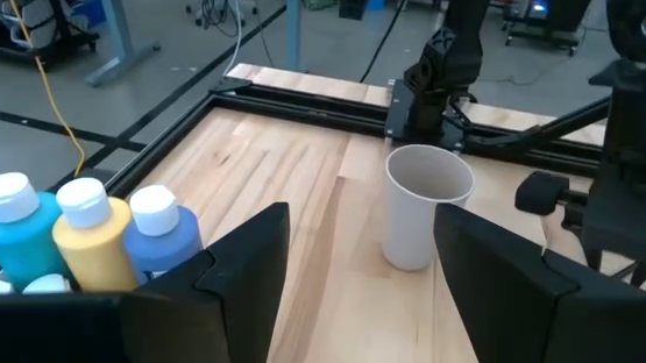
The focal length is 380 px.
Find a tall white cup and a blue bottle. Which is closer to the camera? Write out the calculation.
Tall white cup: pixel (432, 177), depth ≈ 39.8 cm
Blue bottle: pixel (22, 211), depth ≈ 24.9 cm
Depths: 24.9 < 39.8
Answer: blue bottle
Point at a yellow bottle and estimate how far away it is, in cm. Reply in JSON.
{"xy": [92, 222], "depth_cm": 24.9}
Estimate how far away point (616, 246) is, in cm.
29.2
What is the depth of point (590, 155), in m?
0.601
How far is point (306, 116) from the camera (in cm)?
63.5
